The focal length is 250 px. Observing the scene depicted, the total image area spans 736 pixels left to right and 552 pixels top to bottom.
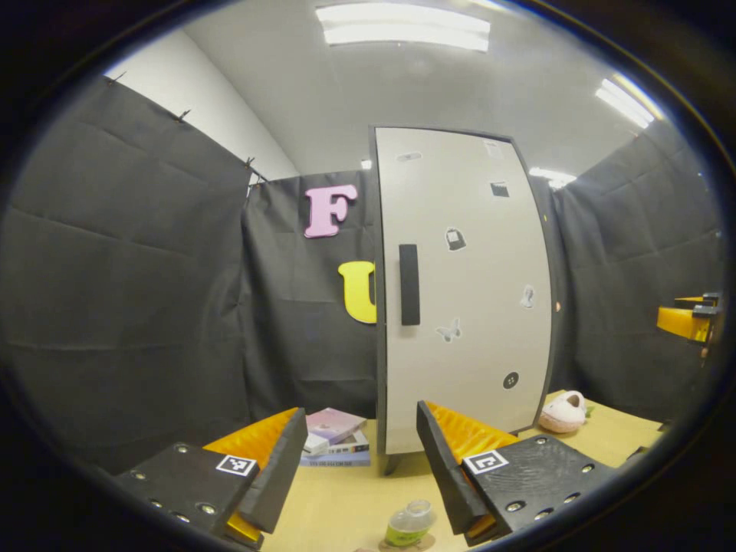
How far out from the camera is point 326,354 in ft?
3.398

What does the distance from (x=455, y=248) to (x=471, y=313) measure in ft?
0.488

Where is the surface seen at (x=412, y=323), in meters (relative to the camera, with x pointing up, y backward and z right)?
(-0.098, -0.430, 0.080)

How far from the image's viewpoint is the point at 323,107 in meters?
1.929

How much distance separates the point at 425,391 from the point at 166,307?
882 millimetres

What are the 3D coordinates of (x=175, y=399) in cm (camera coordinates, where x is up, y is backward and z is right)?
(-51.8, -57.3, -69.3)

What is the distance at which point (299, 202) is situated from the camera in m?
1.304

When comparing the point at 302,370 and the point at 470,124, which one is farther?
the point at 470,124

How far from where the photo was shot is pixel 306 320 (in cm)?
107.4

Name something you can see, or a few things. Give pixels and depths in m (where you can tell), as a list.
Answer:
- closed cabinet door (468, 291): 0.443 m
- counter (340, 502)
- coaster (402, 545)

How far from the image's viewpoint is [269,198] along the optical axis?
1.302m

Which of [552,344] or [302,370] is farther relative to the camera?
[302,370]

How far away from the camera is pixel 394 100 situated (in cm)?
182.5

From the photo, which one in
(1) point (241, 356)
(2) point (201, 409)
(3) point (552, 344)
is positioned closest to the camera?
(3) point (552, 344)

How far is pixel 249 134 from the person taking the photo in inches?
70.59

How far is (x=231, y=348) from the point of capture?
98.0 cm

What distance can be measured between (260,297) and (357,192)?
32.72 inches

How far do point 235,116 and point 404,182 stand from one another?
2.141 m
